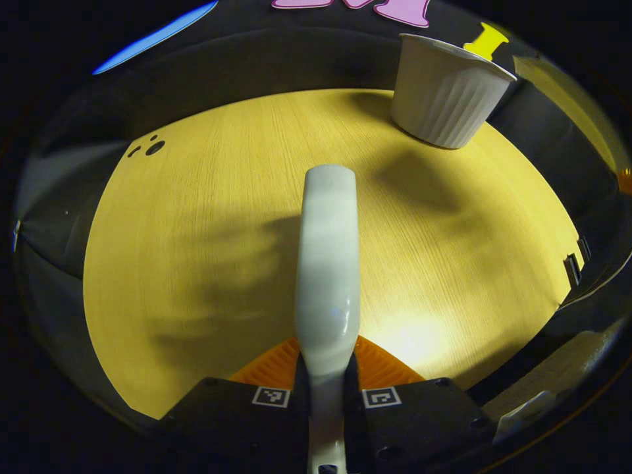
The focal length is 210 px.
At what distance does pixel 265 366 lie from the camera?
3.63 inches

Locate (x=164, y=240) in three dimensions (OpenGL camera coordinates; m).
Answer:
(-0.193, -0.004, -0.219)

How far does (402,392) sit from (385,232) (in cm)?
19.0

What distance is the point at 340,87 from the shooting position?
37.6 centimetres

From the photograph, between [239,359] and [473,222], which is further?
[473,222]

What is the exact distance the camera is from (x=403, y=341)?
0.173 m

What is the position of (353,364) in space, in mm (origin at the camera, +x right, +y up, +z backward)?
(20, -79, -94)

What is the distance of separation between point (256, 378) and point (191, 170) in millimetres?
314

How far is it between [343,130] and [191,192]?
0.843 feet

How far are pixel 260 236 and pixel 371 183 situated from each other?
0.154 metres

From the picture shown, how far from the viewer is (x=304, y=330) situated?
3.75 inches

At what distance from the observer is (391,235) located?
224 millimetres

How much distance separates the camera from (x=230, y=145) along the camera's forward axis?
287 mm

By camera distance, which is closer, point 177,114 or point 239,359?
point 239,359

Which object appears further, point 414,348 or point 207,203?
point 207,203

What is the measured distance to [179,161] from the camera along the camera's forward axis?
0.911 ft

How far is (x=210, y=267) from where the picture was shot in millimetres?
206
